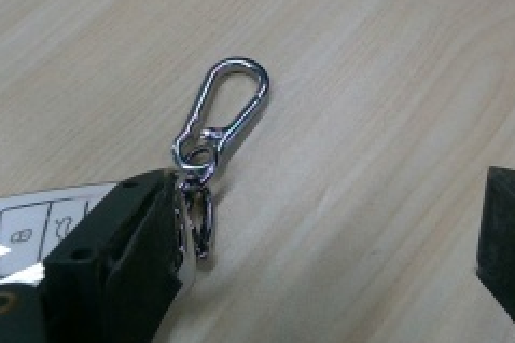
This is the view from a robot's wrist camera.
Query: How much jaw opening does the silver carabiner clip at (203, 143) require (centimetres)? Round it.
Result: 2
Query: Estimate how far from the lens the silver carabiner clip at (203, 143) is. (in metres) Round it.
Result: 0.15
